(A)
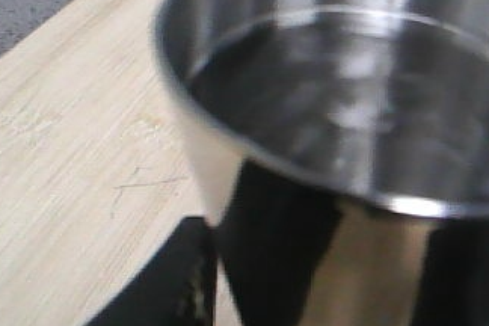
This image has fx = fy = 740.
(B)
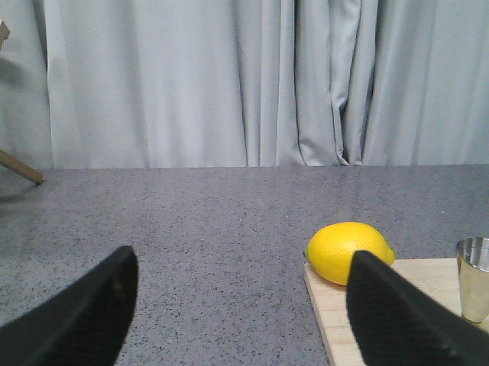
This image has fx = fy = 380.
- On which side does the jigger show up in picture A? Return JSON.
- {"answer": "right"}
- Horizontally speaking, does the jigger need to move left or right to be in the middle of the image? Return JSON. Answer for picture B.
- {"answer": "left"}
